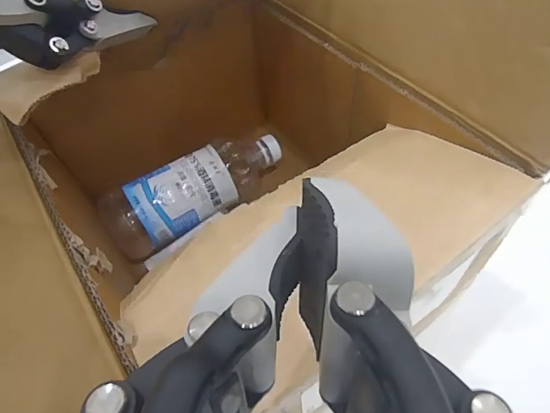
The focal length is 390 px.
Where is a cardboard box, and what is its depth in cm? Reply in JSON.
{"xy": [470, 14], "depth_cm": 21.9}
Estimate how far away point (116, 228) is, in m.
0.325
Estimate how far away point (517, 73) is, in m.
0.210
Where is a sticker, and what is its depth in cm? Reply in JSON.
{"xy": [178, 195], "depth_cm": 33.2}
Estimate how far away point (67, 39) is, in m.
0.205
